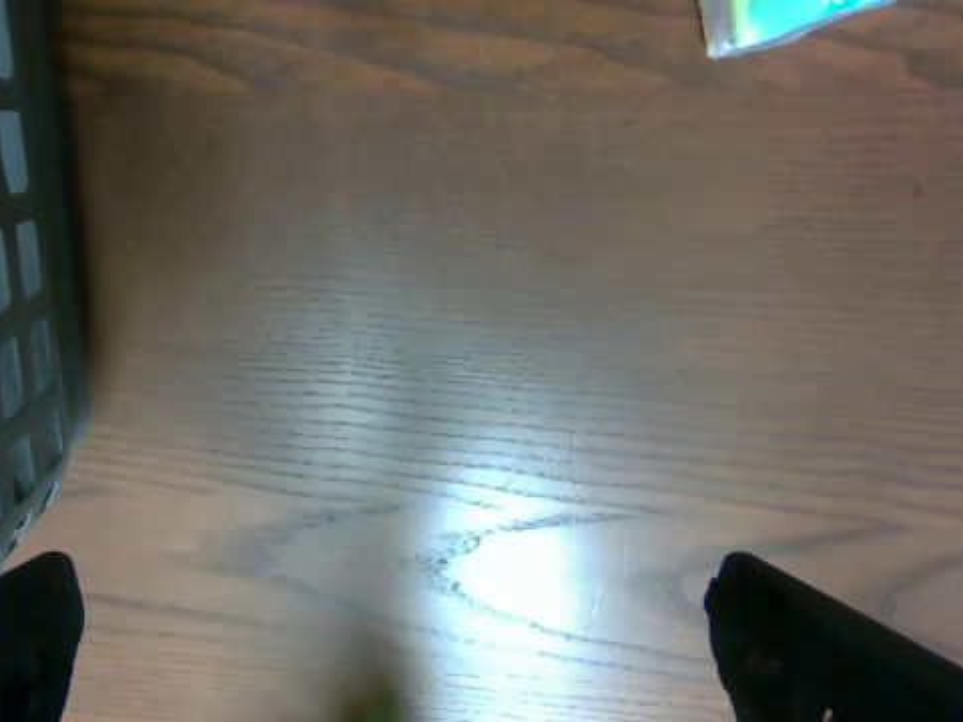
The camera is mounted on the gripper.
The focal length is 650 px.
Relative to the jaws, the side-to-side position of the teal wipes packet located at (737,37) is 0.112 meters right.
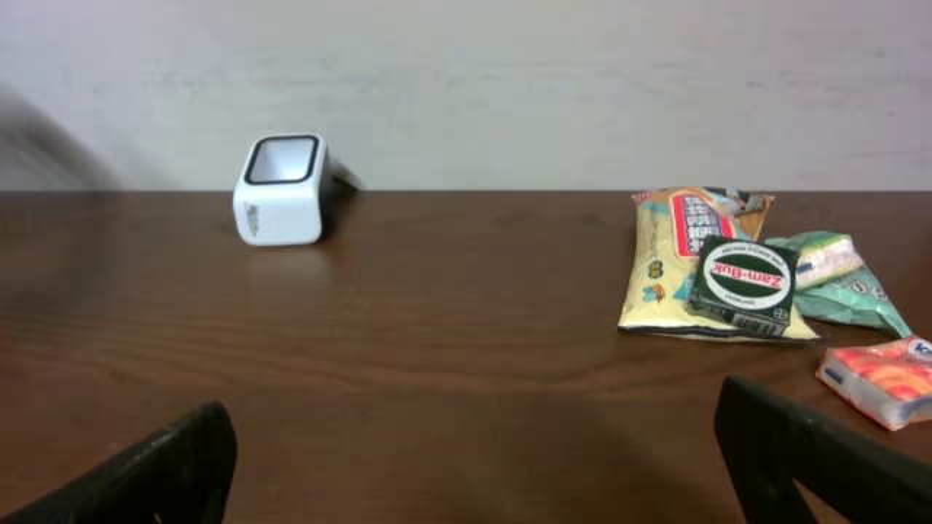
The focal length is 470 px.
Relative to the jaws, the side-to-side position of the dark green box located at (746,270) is 0.204 meters right.
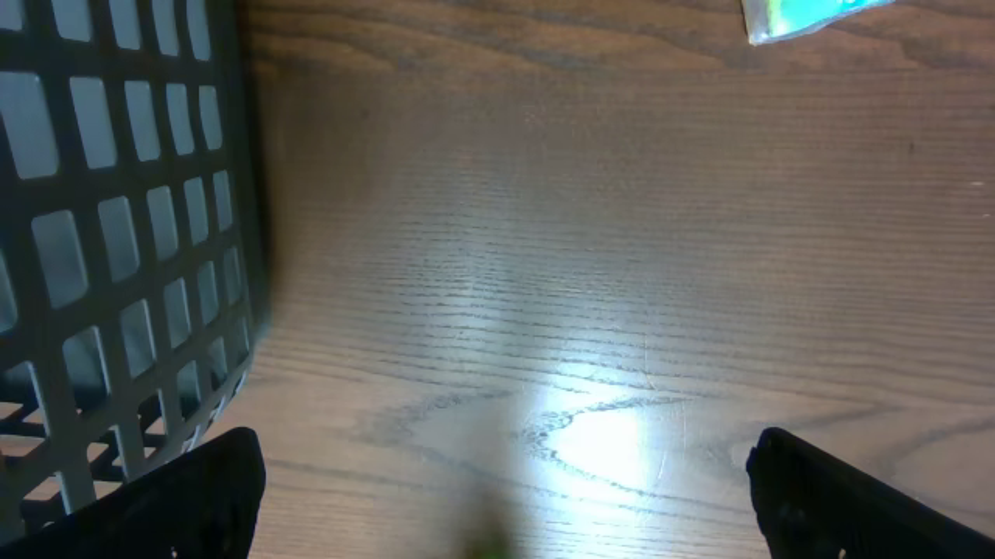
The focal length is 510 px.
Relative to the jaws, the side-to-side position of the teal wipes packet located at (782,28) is 0.116 meters right.
